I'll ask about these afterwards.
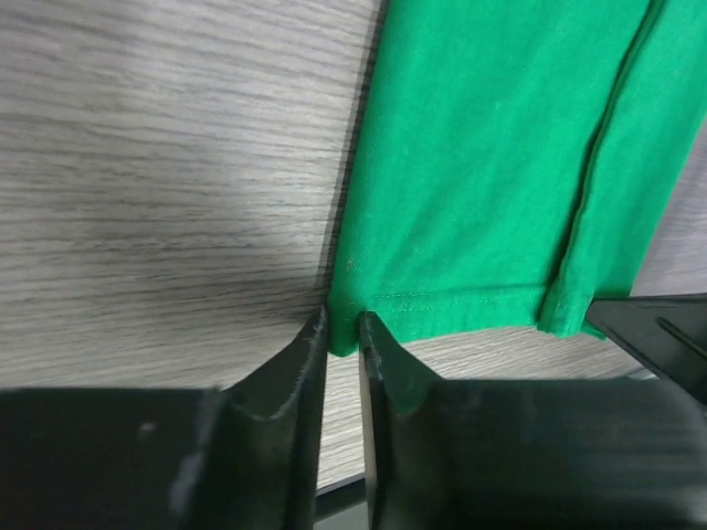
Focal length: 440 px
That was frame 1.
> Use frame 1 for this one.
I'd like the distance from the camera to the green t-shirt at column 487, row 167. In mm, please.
163 millimeters
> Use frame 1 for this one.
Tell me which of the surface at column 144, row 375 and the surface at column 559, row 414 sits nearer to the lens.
the surface at column 559, row 414
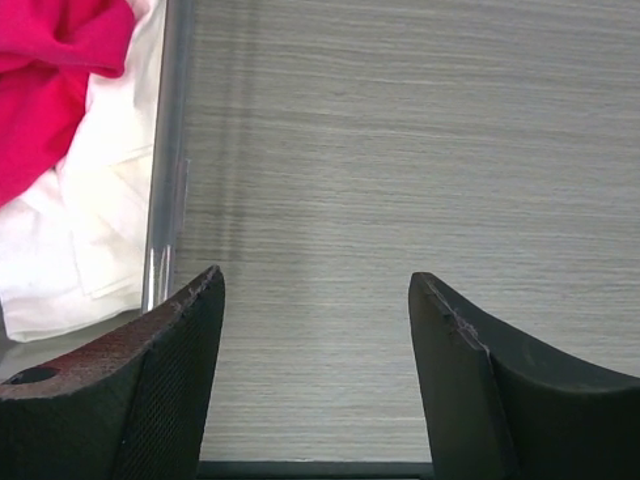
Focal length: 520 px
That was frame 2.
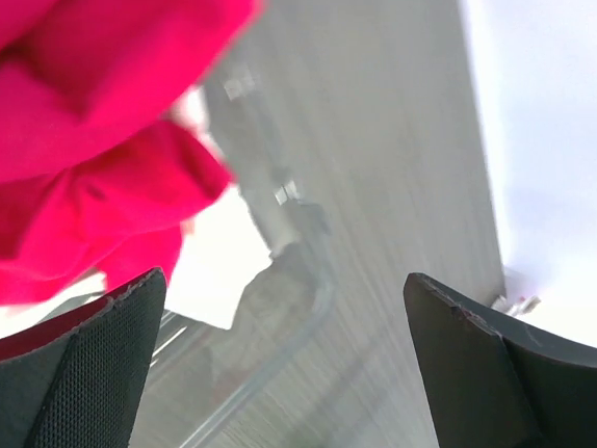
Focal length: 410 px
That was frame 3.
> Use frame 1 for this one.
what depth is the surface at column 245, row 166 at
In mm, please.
118 millimeters
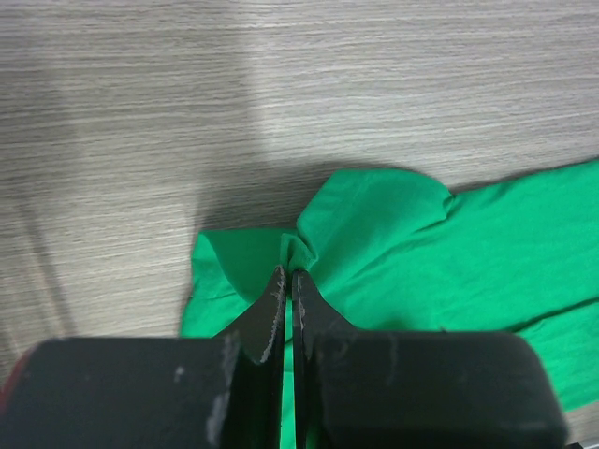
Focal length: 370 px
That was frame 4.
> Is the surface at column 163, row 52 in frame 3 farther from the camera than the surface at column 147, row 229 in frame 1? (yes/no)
yes
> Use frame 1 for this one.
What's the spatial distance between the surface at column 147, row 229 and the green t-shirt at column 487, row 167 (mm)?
119 millimeters
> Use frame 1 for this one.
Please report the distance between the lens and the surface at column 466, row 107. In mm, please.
146 millimeters
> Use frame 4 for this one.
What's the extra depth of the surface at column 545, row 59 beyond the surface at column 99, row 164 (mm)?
34 millimeters
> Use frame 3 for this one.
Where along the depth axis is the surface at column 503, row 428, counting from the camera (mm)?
78 millimeters
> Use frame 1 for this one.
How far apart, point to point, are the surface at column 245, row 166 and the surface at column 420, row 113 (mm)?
58 millimeters
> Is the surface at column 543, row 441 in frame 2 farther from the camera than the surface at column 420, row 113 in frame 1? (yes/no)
no
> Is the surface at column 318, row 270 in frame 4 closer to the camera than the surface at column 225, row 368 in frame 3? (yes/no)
yes
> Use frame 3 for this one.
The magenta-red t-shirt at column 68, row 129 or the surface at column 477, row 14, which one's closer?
the magenta-red t-shirt at column 68, row 129
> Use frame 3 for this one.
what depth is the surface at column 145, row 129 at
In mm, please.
250 millimeters
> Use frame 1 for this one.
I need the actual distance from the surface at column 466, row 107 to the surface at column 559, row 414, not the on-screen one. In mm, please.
133 millimeters
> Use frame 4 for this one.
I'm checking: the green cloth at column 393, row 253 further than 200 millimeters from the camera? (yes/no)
yes
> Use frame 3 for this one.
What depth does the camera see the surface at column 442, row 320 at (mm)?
108 millimeters
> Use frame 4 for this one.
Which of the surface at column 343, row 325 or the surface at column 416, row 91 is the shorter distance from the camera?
the surface at column 343, row 325
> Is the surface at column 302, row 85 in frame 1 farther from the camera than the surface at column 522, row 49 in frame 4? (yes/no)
no
